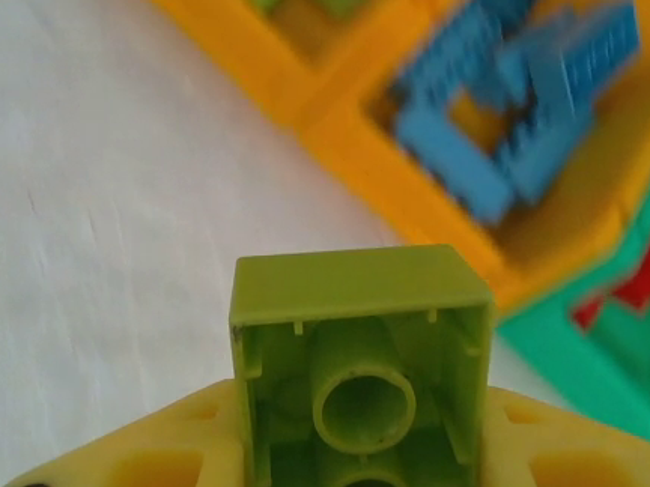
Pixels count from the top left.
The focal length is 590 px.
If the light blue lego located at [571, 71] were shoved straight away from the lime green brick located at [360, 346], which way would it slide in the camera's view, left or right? right
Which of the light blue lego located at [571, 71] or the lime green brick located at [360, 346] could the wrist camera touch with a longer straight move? the light blue lego
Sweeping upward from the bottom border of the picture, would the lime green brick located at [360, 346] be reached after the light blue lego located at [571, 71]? no
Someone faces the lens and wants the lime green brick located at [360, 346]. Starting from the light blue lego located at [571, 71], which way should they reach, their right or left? right
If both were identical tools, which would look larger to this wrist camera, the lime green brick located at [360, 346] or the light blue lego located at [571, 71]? the lime green brick
